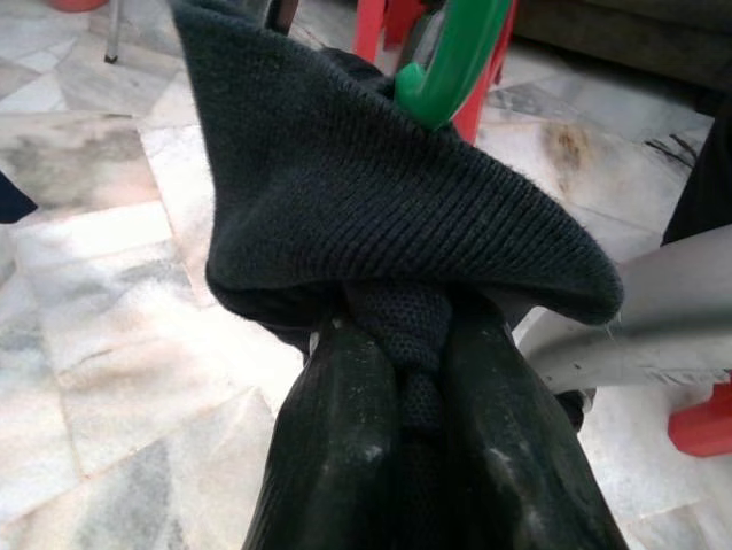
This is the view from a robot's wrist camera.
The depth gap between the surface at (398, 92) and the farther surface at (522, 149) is 107 cm.
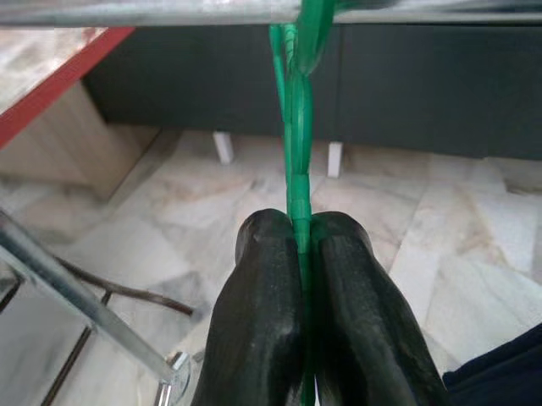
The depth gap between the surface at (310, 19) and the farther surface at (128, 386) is 70 cm.
